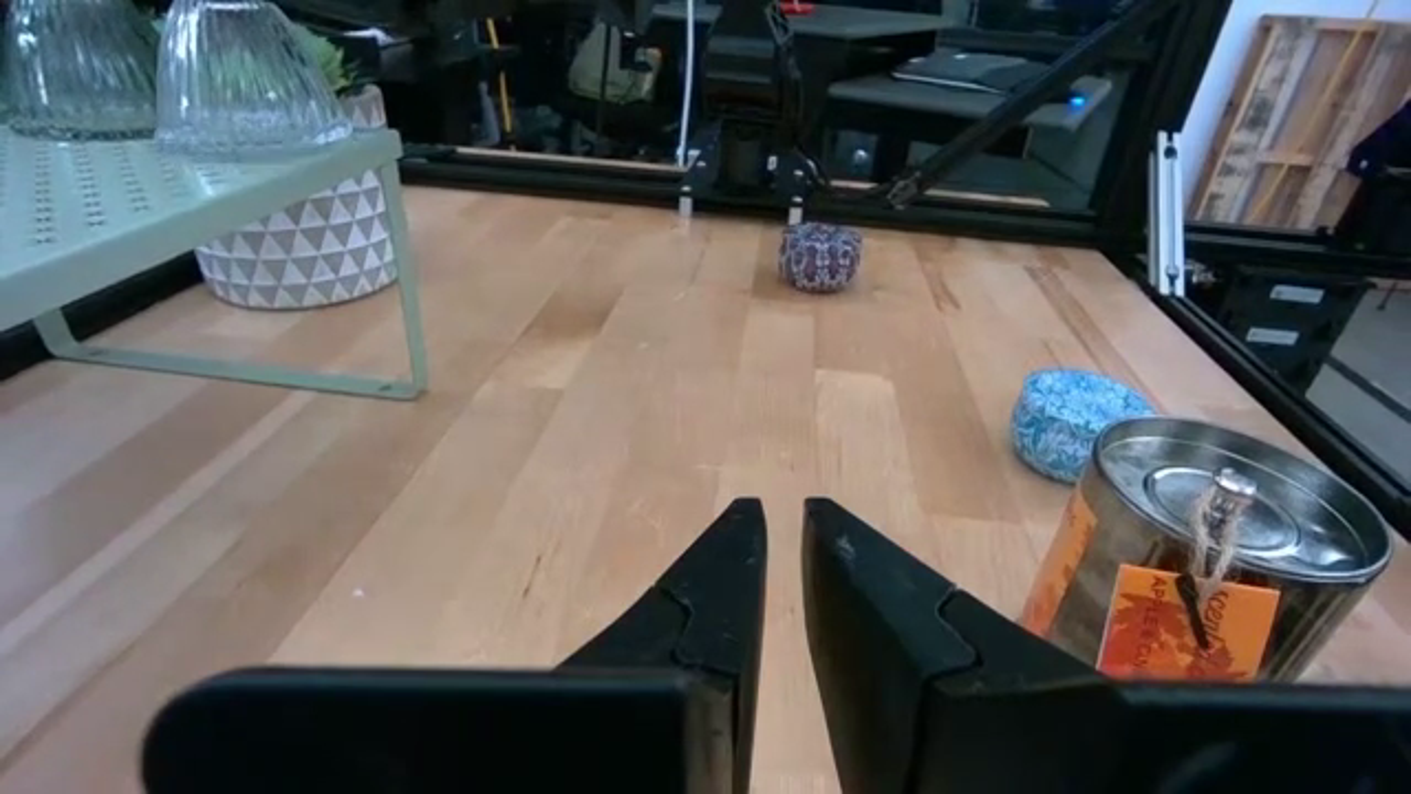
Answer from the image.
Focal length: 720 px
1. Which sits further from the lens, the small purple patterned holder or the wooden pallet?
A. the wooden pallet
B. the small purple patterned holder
A
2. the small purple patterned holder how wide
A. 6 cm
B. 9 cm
A
